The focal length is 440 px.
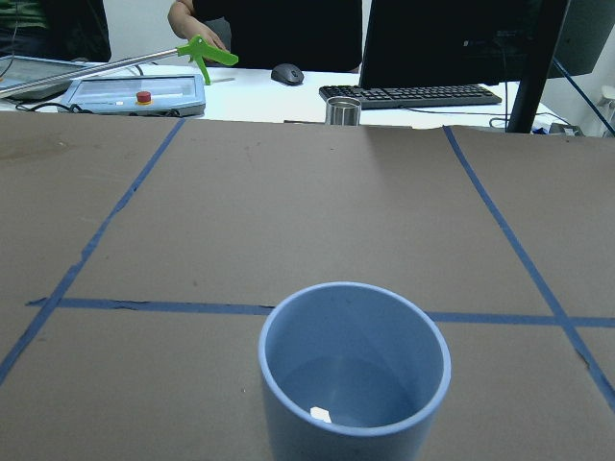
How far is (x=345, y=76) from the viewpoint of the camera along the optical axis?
4.183 ft

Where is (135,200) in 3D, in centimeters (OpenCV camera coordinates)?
(-18.4, -3.1, 47.5)

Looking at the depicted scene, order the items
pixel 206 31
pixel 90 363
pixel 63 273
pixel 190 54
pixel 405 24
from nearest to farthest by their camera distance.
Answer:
pixel 90 363, pixel 63 273, pixel 405 24, pixel 190 54, pixel 206 31

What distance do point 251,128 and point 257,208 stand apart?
226 mm

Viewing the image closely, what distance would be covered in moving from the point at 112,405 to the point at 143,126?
46.9 cm

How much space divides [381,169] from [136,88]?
28.05 inches

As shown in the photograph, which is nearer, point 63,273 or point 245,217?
point 63,273

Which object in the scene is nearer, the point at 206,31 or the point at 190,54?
the point at 190,54

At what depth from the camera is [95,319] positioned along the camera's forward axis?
1.081 ft

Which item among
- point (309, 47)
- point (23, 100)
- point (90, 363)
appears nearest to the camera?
point (90, 363)

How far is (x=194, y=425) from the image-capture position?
262mm

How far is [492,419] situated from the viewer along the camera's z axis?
27.4 cm

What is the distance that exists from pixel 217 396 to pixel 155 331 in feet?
0.245

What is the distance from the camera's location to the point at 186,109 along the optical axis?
941mm

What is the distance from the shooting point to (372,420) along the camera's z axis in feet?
0.775

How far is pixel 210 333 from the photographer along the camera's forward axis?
0.322m

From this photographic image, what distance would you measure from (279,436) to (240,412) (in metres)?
0.108

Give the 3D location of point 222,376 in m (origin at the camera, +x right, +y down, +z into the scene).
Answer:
(-0.057, 0.097, 0.292)

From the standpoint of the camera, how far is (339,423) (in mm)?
247

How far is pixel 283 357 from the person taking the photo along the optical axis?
212 mm

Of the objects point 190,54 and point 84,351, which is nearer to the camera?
point 84,351

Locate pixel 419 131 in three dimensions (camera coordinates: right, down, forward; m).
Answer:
(0.167, -0.148, 0.669)

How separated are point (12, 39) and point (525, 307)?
1.653m
